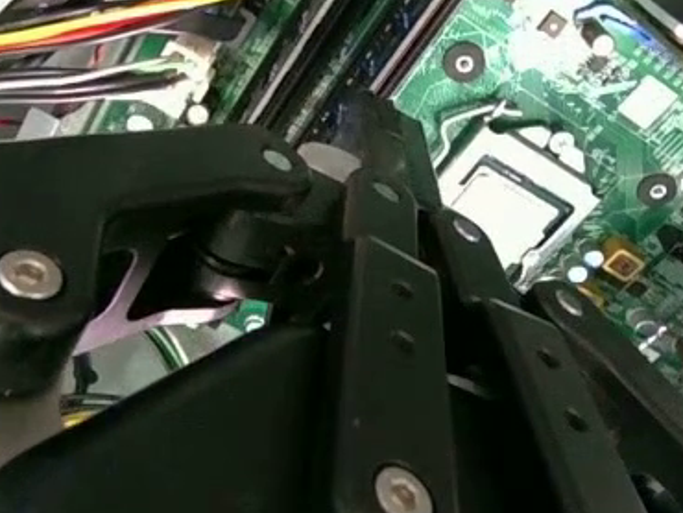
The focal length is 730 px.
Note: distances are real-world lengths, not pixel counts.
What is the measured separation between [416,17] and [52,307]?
0.429 ft

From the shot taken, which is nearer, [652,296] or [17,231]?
[17,231]

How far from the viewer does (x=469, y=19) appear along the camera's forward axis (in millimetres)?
197

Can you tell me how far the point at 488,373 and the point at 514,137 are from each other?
12.9 cm

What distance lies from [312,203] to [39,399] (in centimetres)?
5.8

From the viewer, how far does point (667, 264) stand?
0.24 m

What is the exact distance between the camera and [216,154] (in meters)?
0.11

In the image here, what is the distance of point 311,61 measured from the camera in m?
0.20

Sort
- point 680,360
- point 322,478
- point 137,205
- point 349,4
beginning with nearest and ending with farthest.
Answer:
point 322,478
point 137,205
point 349,4
point 680,360

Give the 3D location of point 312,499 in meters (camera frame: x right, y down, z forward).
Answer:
(-0.003, 0.022, 0.069)

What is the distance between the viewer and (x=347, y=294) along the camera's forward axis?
9.2cm

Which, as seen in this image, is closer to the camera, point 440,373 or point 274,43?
point 440,373

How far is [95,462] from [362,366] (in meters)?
0.03

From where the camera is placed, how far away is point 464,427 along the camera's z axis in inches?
3.59

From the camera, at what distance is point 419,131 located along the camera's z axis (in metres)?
0.16

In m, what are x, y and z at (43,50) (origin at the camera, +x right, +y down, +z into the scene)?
(-0.064, -0.044, 0.150)

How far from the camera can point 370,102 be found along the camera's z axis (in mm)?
165

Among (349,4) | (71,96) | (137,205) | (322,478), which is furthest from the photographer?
(349,4)

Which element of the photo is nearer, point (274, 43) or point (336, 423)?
point (336, 423)

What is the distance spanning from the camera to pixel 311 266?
0.381 ft

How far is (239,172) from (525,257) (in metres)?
0.15

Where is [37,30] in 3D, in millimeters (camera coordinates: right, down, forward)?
(-64, -47, 148)

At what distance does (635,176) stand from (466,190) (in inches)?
2.06
